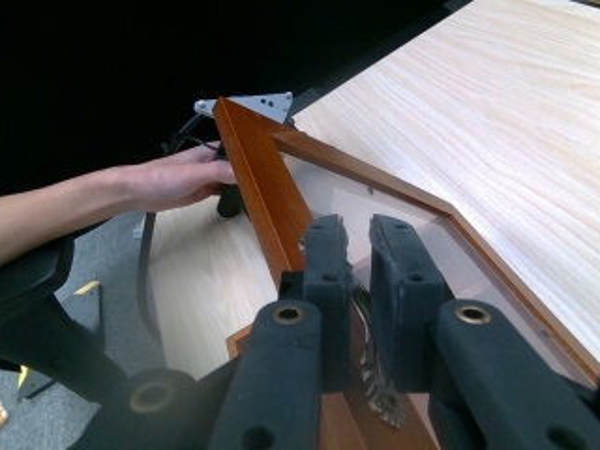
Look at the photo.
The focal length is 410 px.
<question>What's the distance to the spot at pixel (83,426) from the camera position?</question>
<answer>126 cm</answer>
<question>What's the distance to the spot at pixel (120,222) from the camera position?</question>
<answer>187 cm</answer>
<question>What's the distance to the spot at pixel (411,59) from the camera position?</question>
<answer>53 cm</answer>
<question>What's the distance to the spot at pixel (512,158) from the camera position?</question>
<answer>37 cm</answer>
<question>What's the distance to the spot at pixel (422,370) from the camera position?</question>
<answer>8 cm</answer>
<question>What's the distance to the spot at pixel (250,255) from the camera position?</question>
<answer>44 cm</answer>
